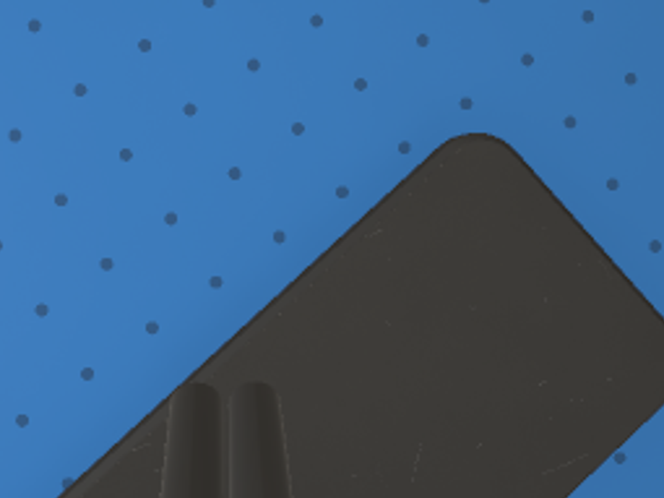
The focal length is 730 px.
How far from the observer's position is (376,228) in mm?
159

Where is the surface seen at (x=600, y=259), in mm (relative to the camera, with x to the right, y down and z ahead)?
(57, 1, 169)

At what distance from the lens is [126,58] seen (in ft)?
0.498

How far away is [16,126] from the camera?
0.149m

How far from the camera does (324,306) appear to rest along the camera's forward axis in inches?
6.24

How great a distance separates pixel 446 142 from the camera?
0.541 ft

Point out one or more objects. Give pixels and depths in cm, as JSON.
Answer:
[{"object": "phone", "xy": [389, 415], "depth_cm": 16.4}]

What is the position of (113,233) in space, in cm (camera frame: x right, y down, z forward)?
(-4.8, -0.3, 15.6)

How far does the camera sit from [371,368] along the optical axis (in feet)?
0.531

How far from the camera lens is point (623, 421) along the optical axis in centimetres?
17.4

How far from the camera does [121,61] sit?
0.498ft
